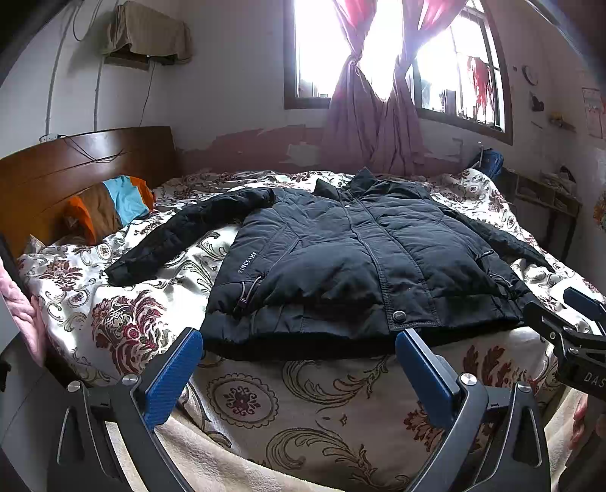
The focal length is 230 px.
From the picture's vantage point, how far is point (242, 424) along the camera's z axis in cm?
21.1

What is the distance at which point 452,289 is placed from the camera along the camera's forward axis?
23.9 cm

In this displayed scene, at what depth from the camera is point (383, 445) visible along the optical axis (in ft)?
0.60

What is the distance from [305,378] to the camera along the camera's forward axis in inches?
9.56

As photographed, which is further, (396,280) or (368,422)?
(396,280)

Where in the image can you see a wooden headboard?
[76, 170]

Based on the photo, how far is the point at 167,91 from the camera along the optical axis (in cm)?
121.7

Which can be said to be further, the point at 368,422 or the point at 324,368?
the point at 324,368

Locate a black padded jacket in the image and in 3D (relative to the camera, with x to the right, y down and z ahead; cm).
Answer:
(352, 260), at (6.3, -0.1, 27.7)

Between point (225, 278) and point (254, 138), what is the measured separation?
1437mm

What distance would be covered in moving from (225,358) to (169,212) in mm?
891

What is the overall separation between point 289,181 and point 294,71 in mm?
856

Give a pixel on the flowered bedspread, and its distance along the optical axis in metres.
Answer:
[303, 401], 0.226 metres

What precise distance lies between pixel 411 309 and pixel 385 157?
137.8 centimetres

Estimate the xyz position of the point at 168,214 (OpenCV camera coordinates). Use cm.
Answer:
(-56.8, -20.7, 88.9)

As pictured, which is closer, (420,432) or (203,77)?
(420,432)

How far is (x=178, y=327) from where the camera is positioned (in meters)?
0.26

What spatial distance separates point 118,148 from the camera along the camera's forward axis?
896 millimetres

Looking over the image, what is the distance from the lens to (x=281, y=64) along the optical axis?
1153 millimetres

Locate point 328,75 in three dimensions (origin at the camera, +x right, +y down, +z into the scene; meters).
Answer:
(0.196, -1.279, 1.212)
